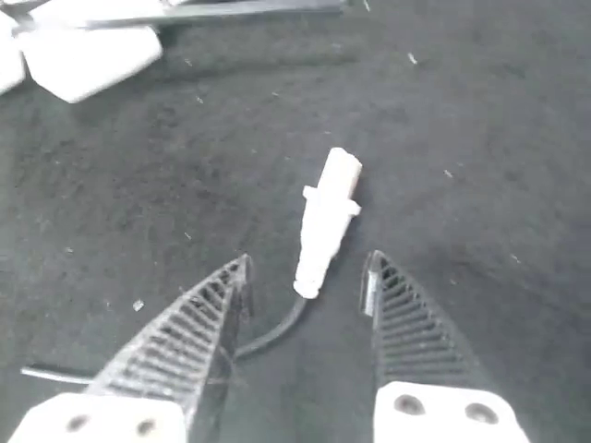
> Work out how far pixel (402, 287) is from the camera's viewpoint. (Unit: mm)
111 mm
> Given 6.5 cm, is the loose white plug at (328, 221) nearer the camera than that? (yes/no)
no
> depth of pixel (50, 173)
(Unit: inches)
7.2 in
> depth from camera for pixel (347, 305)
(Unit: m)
0.158 m
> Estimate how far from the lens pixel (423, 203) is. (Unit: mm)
157 mm
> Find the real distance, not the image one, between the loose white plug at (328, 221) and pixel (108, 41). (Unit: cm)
10.8 cm
